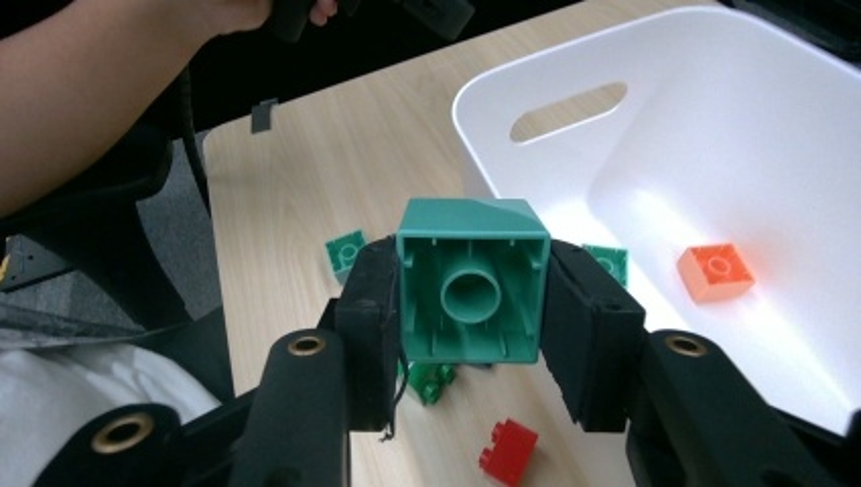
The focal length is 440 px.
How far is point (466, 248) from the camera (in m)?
0.098
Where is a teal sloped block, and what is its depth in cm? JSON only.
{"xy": [474, 331], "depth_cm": 10.7}
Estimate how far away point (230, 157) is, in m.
0.450
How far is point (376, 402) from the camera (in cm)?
7.6
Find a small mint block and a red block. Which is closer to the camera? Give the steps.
Small mint block: pixel (342, 248), depth ≈ 34.1 cm
Red block: pixel (504, 461), depth ≈ 23.5 cm
Depths: 23.5 < 34.1
Closer: red block
